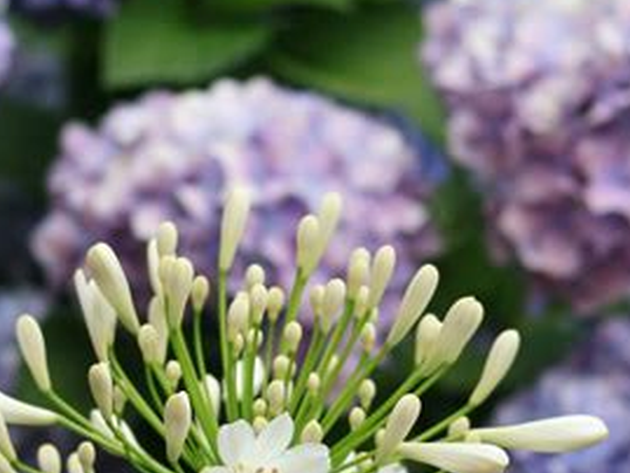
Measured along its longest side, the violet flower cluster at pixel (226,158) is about 0.16 m.
